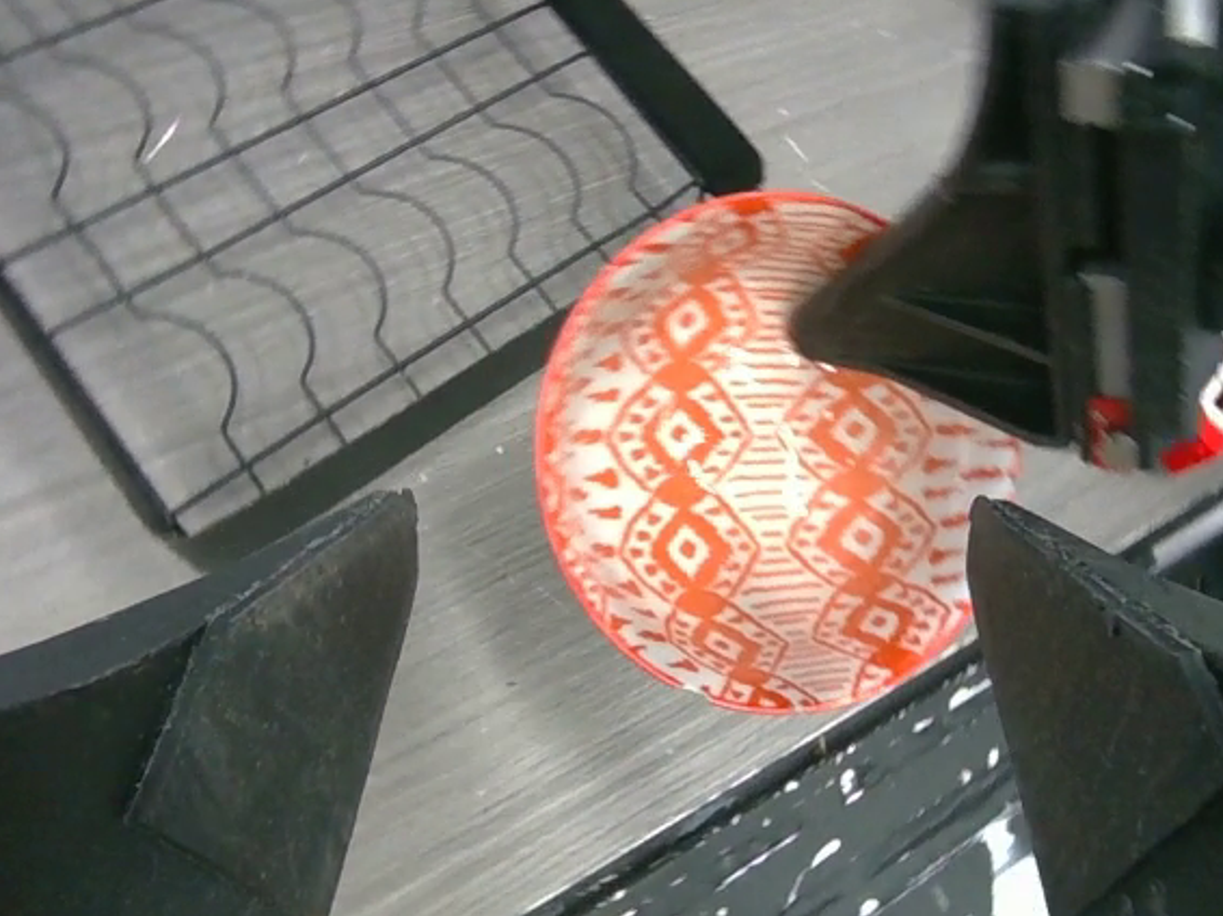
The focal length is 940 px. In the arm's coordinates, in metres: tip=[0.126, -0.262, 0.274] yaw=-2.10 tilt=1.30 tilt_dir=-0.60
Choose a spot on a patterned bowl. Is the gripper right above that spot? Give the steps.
Patterned bowl: at (763, 482)
Spot straight below the gripper: (620, 610)
Offset right in the picture: about 0.042 m
Offset up in the picture: about 0.043 m
Picture right, in the arm's axes = (cos(yaw), sin(yaw)) = (cos(-2.10), sin(-2.10)) = (-0.505, -0.863)
Picture up, in the arm's axes = (-sin(yaw), cos(yaw)) = (0.863, -0.505)
Move = offset right * picture right + offset up * picture up = 0.042 * (-0.505, -0.863) + 0.043 * (0.863, -0.505) = (0.016, -0.058) m
New position = tip + move = (0.126, -0.262) + (0.016, -0.058) = (0.142, -0.320) m
Distance to move = sqrt(0.016^2 + (-0.058)^2) = 0.060 m
Lined up (within 0.02 m)? 0.060 >= 0.02, so no
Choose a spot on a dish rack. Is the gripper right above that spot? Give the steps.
Dish rack: at (288, 126)
Spot straight below the gripper: (620, 610)
Offset right in the picture: about -0.137 m
Offset up in the picture: about 0.258 m
Picture right, in the arm's axes = (cos(yaw), sin(yaw)) = (cos(-2.10), sin(-2.10)) = (-0.505, -0.863)
Picture up, in the arm's axes = (-sin(yaw), cos(yaw)) = (0.863, -0.505)
Move = offset right * picture right + offset up * picture up = -0.137 * (-0.505, -0.863) + 0.258 * (0.863, -0.505) = (0.292, -0.012) m
New position = tip + move = (0.126, -0.262) + (0.292, -0.012) = (0.418, -0.274) m
Distance to move = sqrt(0.292^2 + (-0.012)^2) = 0.292 m
Lined up (within 0.02 m)? 0.292 >= 0.02, so no
